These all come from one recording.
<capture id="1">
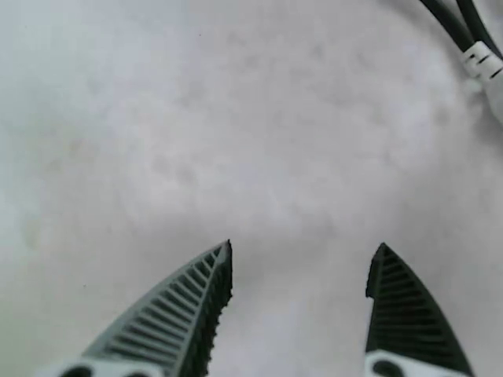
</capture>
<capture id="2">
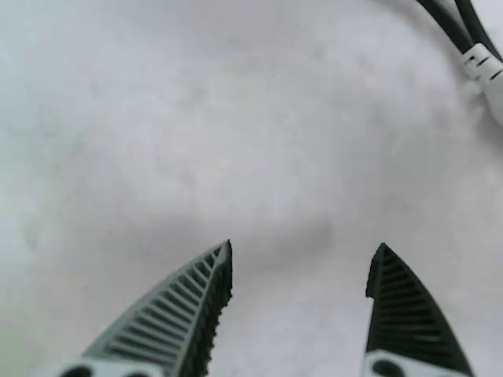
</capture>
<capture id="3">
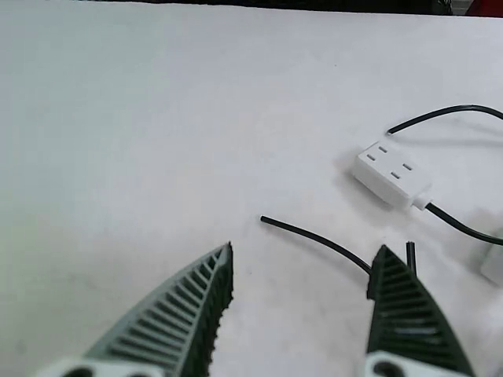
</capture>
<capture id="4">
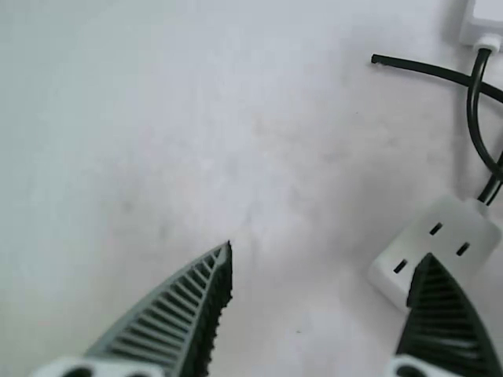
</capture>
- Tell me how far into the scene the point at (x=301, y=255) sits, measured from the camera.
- roughly 174 millimetres
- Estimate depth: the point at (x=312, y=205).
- roughly 182 millimetres
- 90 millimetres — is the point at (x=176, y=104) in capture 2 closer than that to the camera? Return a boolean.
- false
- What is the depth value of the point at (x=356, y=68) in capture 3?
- roughly 336 millimetres
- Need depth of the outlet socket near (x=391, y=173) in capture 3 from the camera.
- roughly 240 millimetres
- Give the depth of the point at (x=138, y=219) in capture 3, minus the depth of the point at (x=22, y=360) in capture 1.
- 83 millimetres
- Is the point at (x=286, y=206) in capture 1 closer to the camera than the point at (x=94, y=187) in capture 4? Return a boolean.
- true
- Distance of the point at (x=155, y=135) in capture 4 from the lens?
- roughly 228 millimetres
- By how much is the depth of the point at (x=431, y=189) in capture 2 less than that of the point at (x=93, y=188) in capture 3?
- 127 millimetres
